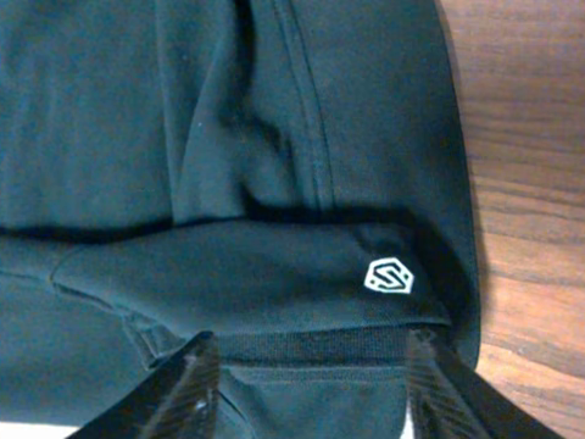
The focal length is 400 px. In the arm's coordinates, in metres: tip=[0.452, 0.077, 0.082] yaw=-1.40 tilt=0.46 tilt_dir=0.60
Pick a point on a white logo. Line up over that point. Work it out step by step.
White logo: at (390, 278)
Spot straight below the gripper: (343, 302)
Offset right in the picture: about 0.018 m
Offset up in the picture: about 0.010 m
Picture right, in the arm's axes = (cos(yaw), sin(yaw)) = (cos(-1.40), sin(-1.40)) = (0.170, -0.985)
Picture up, in the arm's axes = (-sin(yaw), cos(yaw)) = (0.985, 0.170)
Move = offset right * picture right + offset up * picture up = 0.018 * (0.170, -0.985) + 0.010 * (0.985, 0.170) = (0.013, -0.016) m
Target = tip + move = (0.452, 0.077) + (0.013, -0.016) = (0.465, 0.061) m
Length of the move = sqrt(0.013^2 + (-0.016)^2) = 0.021 m
Lined up before the move (within 0.02 m)? 0.021 >= 0.02, so no
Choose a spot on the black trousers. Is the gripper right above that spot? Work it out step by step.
Black trousers: at (195, 153)
Spot straight below the gripper: (343, 302)
Offset right in the picture: about -0.072 m
Offset up in the picture: about 0.064 m
Picture right, in the arm's axes = (cos(yaw), sin(yaw)) = (cos(-1.40), sin(-1.40)) = (0.170, -0.985)
Picture up, in the arm's axes = (-sin(yaw), cos(yaw)) = (0.985, 0.170)
Move = offset right * picture right + offset up * picture up = -0.072 * (0.170, -0.985) + 0.064 * (0.985, 0.170) = (0.051, 0.082) m
Target = tip + move = (0.452, 0.077) + (0.051, 0.082) = (0.503, 0.159) m
Length of the move = sqrt(0.051^2 + 0.082^2) = 0.097 m
Lined up (within 0.02 m)? 0.097 >= 0.02, so no
